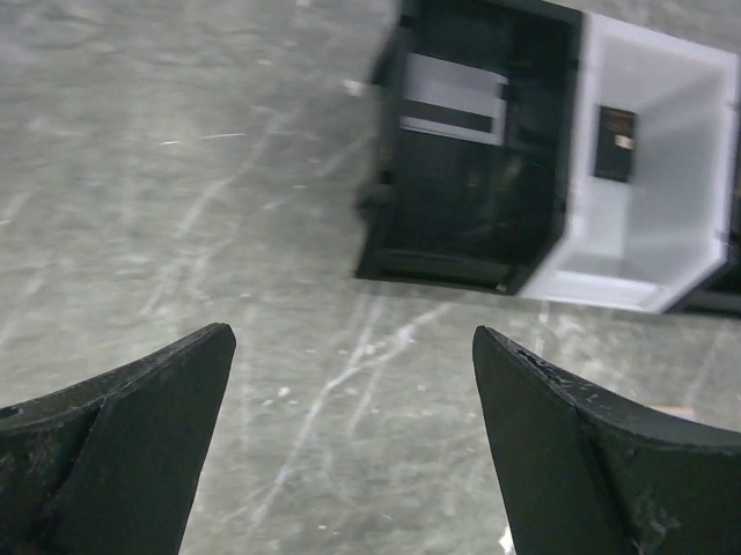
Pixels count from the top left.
the black card at x=614, y=143 camera range ... 368 mm.
Euclidean the black card at x=614, y=143–the silver card at x=452, y=97 ... 145 mm.
the black card at x=614, y=143 len ... 58 mm.
the silver card at x=452, y=97 distance from lens ... 336 mm.
